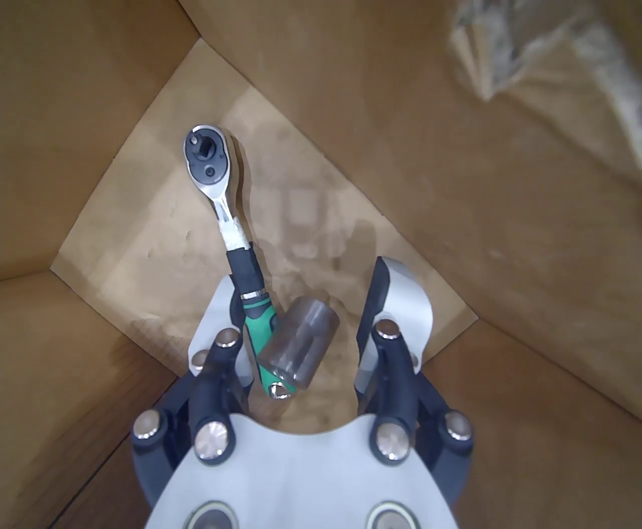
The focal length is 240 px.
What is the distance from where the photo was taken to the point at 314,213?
175 mm

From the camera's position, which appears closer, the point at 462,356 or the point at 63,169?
the point at 63,169

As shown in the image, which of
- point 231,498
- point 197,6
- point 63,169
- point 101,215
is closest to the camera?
point 231,498

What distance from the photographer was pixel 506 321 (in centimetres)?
14.3

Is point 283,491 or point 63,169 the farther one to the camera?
point 63,169

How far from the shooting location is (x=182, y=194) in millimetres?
173

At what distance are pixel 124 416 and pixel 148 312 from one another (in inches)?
2.91

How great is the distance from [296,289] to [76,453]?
0.530 feet

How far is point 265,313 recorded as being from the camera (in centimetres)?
16.2

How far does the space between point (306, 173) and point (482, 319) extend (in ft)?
0.57

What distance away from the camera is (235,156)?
15.3 cm

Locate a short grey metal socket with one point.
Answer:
(299, 341)

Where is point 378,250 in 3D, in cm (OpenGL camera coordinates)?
(4.6, 0.7, -18.0)

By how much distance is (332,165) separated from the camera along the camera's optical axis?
0.548 ft

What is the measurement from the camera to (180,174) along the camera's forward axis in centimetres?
17.0

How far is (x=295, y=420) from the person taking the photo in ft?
0.70

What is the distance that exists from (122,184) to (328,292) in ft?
0.57

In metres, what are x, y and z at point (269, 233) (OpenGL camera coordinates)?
(-0.035, 0.020, -0.178)
